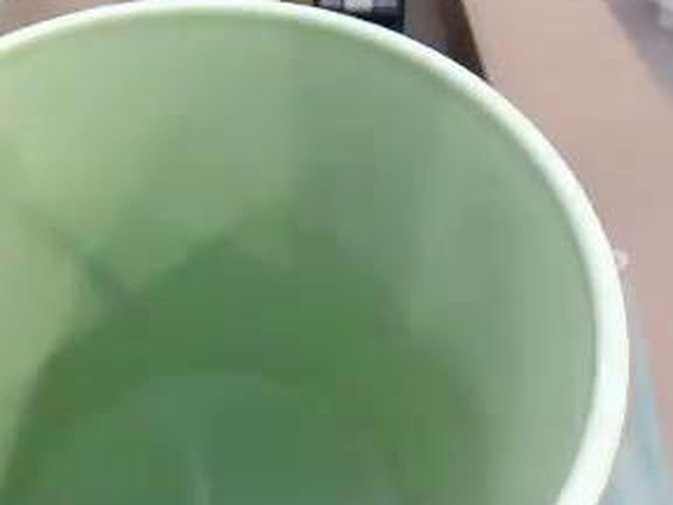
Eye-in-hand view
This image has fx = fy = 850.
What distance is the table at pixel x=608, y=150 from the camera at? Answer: About 58.4 centimeters
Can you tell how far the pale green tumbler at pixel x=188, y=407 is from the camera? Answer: About 16.1 centimeters
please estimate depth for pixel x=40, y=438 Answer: About 14.4 centimeters
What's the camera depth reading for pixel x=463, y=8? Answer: About 70.3 centimeters
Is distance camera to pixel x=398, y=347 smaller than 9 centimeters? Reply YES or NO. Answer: NO
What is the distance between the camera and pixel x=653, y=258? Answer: About 50.3 centimeters
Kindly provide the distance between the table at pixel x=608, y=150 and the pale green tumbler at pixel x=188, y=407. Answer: About 48.9 centimeters
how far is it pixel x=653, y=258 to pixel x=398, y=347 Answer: About 41.1 centimeters
